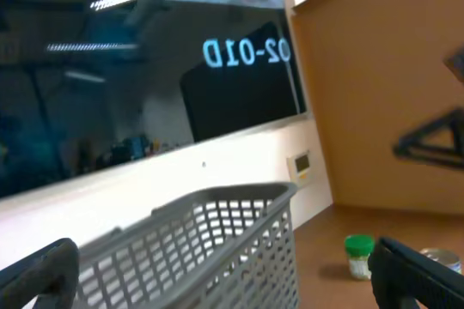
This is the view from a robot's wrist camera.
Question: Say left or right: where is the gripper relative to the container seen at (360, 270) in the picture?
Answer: Left

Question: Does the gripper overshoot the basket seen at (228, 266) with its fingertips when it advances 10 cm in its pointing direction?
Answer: No

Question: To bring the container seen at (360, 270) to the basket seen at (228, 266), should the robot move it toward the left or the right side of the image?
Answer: Left

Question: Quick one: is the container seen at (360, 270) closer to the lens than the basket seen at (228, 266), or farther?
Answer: Closer

